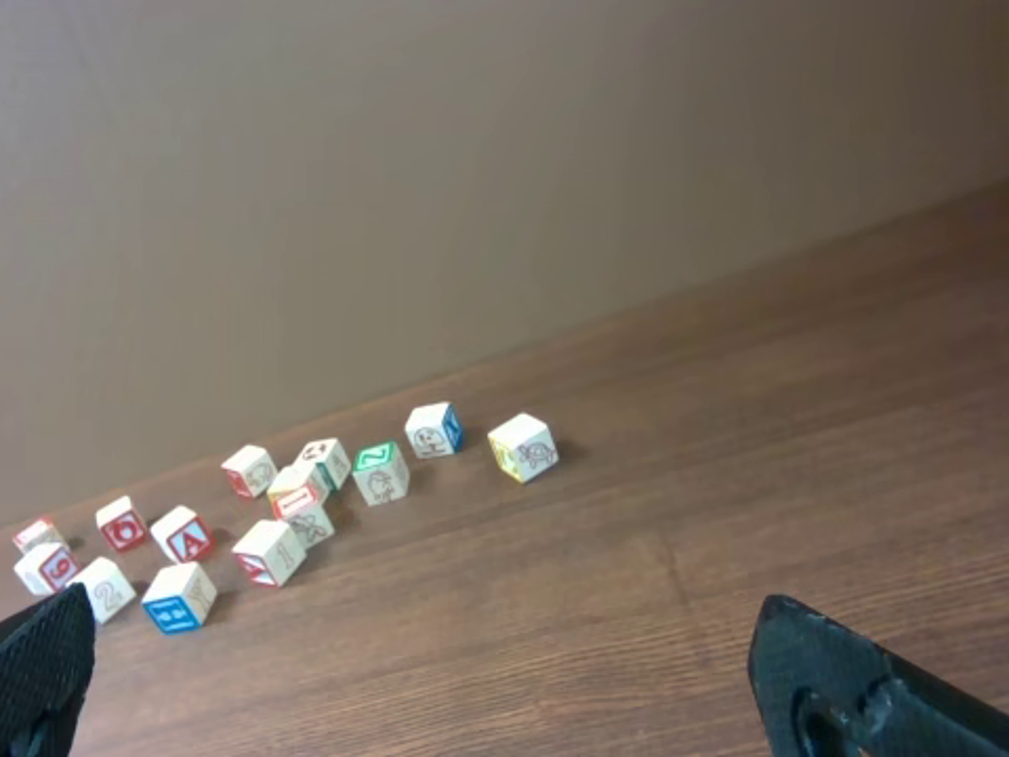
(1) How broad is the small whitish wooden letter cube located at (520, 440) (m)?
Solution: 0.039 metres
(2) Range to the small whitish wooden letter cube located at (520, 440) (m)?
Solution: 0.444 metres
